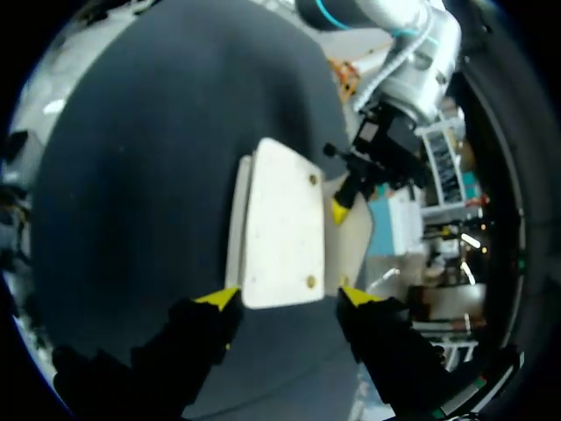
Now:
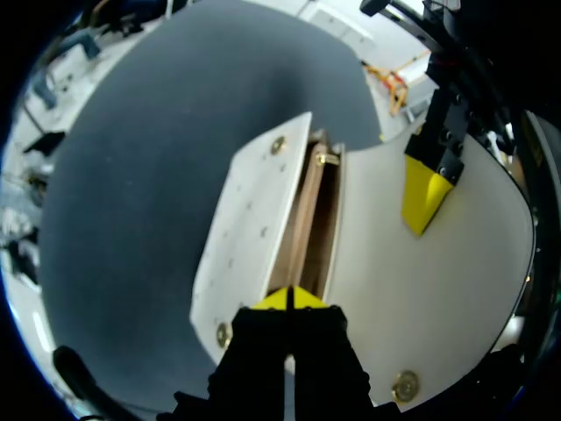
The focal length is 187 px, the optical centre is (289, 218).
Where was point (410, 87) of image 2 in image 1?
[362, 77]
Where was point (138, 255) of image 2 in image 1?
[169, 250]
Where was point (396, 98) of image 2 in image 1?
[347, 87]
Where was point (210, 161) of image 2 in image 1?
[226, 153]
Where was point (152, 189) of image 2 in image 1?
[175, 179]
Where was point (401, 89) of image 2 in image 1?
[353, 78]
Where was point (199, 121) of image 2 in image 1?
[210, 114]
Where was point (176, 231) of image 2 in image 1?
[205, 220]
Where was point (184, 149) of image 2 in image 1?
[201, 141]
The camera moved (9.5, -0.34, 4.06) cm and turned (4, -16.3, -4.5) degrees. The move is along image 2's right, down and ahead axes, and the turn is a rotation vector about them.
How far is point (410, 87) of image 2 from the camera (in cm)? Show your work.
Same point in image 1: (362, 77)
Lens distortion: too large to triangulate
Depth by eye ≈ 209.9 cm
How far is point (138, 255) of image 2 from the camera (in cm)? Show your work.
Same point in image 1: (169, 250)
Lens distortion: too large to triangulate
Depth by eye ≈ 16.5 cm
